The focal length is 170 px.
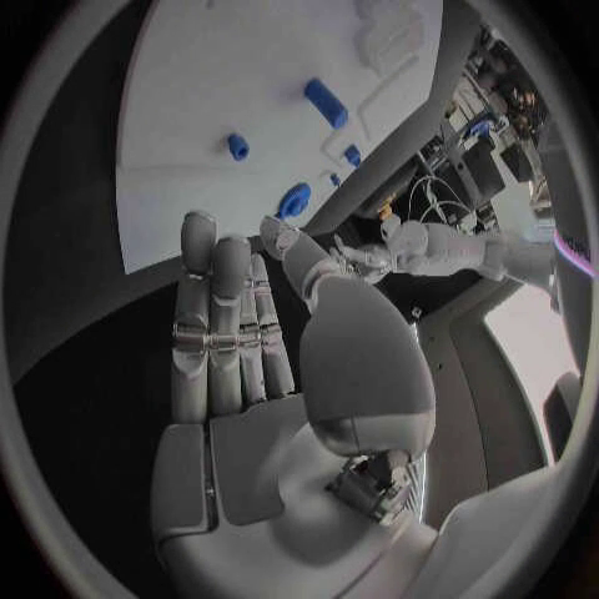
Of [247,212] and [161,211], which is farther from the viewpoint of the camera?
[247,212]

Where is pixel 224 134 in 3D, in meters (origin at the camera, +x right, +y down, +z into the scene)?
(-0.054, -0.102, 0.099)

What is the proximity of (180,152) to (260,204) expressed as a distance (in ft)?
0.458

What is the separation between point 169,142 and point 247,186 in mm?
105

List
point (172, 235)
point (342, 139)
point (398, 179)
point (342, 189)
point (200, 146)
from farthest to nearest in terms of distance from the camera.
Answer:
point (398, 179)
point (342, 189)
point (342, 139)
point (172, 235)
point (200, 146)

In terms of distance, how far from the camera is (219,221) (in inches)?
7.28

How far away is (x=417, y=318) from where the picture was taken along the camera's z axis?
2.586 metres

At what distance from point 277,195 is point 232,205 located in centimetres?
7.7

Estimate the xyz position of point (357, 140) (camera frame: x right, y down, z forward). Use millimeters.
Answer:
(103, -207, 216)

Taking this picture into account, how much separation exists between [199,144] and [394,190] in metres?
1.581

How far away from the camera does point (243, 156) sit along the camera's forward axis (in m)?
0.104

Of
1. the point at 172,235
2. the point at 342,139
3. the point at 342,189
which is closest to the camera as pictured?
the point at 172,235

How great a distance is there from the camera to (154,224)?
0.374 ft

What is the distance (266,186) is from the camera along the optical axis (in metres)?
0.195

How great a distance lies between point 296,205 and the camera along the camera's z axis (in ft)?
0.863

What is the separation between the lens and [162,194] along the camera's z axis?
3.92 inches

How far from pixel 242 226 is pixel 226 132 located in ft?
0.456

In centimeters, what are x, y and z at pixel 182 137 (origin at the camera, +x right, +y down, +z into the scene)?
(-7.6, -8.8, 7.8)

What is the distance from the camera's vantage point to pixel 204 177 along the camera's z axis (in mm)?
120

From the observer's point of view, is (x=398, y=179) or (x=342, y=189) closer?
(x=342, y=189)

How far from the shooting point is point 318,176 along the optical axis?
0.845 feet

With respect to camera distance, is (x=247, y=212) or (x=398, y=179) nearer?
(x=247, y=212)

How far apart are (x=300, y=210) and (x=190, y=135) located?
211mm
